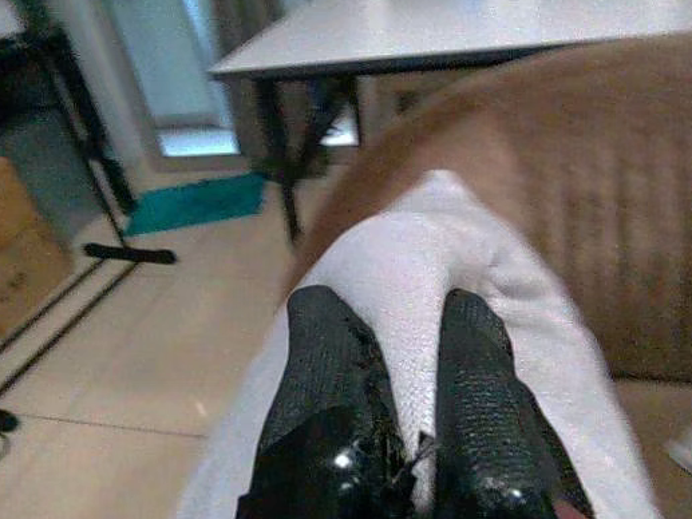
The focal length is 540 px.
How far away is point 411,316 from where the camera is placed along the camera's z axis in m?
0.073

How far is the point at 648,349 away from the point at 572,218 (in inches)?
6.52

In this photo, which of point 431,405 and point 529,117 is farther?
point 529,117

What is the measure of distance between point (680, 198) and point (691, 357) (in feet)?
0.556

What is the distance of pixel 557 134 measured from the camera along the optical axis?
1.803 ft

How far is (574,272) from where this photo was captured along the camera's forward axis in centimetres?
56.2

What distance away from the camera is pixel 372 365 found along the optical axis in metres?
0.068

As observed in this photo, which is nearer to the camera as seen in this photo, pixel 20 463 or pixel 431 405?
pixel 431 405

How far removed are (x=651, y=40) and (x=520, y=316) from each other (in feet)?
1.916

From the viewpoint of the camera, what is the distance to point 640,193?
53.7cm

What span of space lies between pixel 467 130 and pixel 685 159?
0.213 m

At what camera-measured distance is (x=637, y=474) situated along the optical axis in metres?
0.095

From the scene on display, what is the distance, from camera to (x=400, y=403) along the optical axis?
6.6cm

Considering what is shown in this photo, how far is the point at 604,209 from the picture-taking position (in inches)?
21.47

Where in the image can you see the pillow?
[441,244]

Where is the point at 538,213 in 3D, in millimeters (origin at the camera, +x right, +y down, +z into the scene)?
(199, -48, 555)

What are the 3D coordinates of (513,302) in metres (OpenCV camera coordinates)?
(0.036, 0.009, 0.116)
